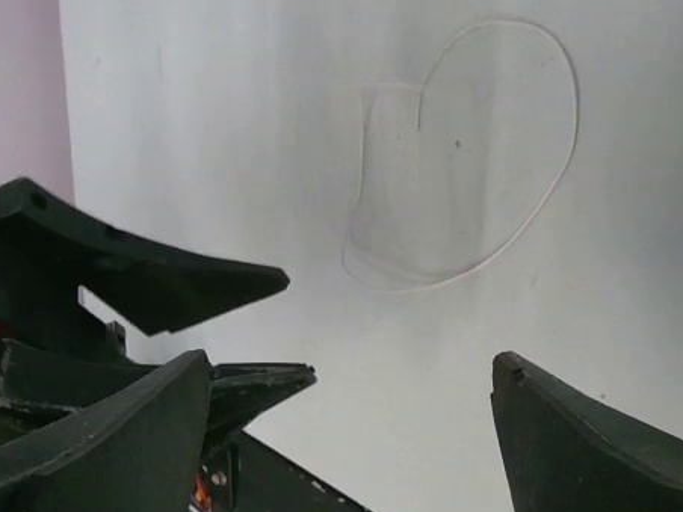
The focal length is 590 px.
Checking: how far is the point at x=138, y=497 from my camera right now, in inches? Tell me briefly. Somewhere near 3.9 inches.
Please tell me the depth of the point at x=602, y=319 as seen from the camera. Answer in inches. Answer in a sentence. That's 10.4 inches.
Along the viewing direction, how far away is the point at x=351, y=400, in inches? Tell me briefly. Approximately 15.7 inches.
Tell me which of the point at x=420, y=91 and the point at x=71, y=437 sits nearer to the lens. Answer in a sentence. It looks like the point at x=71, y=437 is nearer.
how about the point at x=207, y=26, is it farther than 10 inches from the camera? Yep.
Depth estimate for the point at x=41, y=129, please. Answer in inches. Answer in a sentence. The point at x=41, y=129 sits about 29.6 inches away.
